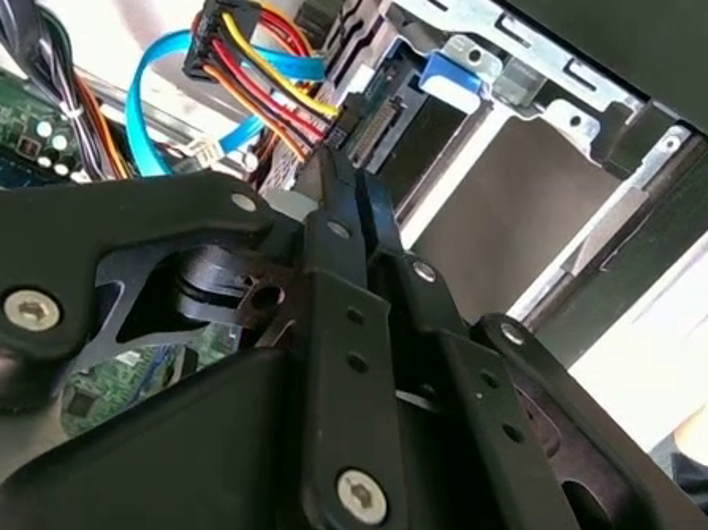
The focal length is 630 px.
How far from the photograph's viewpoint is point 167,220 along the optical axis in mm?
95

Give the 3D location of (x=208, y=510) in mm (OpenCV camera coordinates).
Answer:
(-15, 25, 63)

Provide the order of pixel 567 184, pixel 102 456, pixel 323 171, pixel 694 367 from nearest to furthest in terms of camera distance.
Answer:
pixel 102 456 < pixel 323 171 < pixel 567 184 < pixel 694 367

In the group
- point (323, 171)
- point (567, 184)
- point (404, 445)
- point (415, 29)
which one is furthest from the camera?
point (567, 184)

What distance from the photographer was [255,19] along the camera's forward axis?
0.551ft

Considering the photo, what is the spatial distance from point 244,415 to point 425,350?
0.038 meters

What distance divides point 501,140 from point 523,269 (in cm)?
10.1

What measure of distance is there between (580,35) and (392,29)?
2.15 inches

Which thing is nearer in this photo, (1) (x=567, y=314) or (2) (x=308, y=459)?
(2) (x=308, y=459)

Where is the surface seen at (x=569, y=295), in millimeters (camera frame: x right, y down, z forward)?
(64, 9, 195)

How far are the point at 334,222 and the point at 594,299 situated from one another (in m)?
0.100

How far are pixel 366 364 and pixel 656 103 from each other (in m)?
0.125

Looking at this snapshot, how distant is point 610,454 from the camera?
3.99 inches

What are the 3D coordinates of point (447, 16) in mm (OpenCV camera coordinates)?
(23, -61, 153)

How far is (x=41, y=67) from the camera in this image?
0.779 feet

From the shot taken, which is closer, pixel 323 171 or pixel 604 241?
pixel 323 171

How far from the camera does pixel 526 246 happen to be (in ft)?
0.781

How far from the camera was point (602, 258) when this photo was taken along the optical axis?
18.9 centimetres

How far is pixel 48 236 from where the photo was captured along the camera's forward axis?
78mm

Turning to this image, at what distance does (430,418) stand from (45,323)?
0.055 m

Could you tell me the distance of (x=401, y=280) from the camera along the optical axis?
0.121 meters

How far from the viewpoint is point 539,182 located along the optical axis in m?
0.252

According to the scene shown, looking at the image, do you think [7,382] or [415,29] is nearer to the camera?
[7,382]
